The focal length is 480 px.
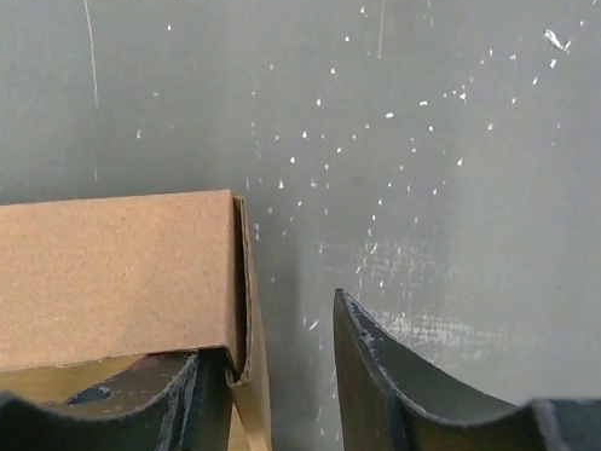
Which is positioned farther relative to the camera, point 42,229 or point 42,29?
point 42,29

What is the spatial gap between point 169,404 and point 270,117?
0.15 m

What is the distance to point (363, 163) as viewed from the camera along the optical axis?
204 mm

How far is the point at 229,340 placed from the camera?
10.1 cm

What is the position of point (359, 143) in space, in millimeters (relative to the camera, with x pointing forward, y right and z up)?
(204, 25, 35)

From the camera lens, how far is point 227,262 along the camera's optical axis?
11.2 centimetres

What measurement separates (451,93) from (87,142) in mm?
157

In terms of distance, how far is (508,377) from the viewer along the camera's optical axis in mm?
200

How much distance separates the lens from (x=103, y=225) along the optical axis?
0.381 ft

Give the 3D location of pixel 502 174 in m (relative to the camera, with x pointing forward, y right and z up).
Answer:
(0.205, 0.088, 0.022)

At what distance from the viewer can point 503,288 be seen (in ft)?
0.66

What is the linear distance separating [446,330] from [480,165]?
0.07 meters

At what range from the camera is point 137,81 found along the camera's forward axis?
0.665ft

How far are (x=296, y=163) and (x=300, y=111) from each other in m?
0.02

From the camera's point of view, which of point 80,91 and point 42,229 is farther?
point 80,91

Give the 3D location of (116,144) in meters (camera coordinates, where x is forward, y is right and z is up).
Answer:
(0.201, -0.078, 0.034)

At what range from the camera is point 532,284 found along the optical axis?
203 mm

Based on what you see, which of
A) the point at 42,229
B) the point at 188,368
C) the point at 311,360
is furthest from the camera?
the point at 311,360

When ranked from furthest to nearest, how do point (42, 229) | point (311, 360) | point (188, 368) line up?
point (311, 360) > point (42, 229) > point (188, 368)

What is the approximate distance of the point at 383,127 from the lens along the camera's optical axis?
0.672ft

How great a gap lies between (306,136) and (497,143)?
0.272 ft

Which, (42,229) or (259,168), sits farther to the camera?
(259,168)

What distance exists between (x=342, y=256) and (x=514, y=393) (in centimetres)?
9.4
